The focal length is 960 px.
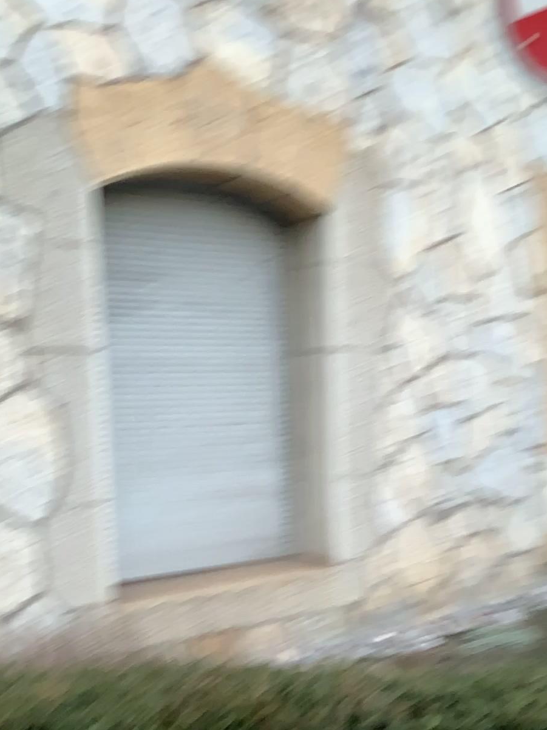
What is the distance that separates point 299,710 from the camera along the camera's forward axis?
5.81 ft

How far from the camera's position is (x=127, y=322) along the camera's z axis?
4.72 metres

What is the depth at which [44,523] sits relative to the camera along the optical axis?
4099 millimetres

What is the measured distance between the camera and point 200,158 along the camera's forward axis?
4626 mm

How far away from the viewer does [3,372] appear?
392 centimetres

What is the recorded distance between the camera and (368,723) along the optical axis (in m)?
1.73

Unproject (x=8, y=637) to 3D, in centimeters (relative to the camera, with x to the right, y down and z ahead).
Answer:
(-108, 111, 383)

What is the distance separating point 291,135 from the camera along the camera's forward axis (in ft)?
16.4

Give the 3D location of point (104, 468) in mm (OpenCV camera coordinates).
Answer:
(-820, 500, 4603)

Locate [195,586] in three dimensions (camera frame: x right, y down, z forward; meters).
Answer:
(-0.39, 1.11, 4.76)

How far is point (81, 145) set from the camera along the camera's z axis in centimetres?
427

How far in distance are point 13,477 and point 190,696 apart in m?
2.25

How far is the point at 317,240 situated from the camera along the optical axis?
5075mm
